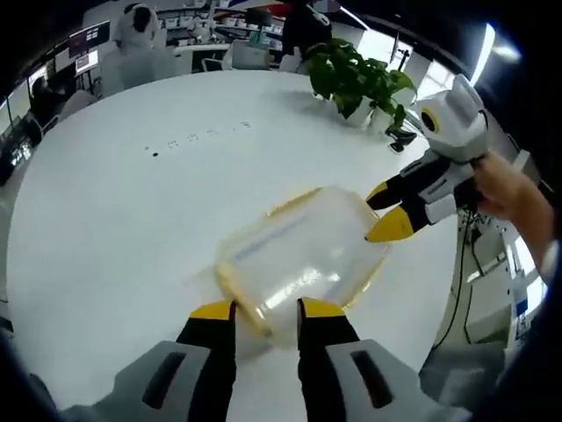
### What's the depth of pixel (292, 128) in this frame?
It's about 15.4 inches away.

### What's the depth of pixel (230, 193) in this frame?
It's about 10.0 inches away.

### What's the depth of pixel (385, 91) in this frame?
It's about 15.6 inches away.

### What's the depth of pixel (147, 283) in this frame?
It's about 6.3 inches away.

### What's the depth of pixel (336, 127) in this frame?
It's about 17.7 inches away.

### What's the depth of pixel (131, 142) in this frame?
It's about 11.0 inches away.

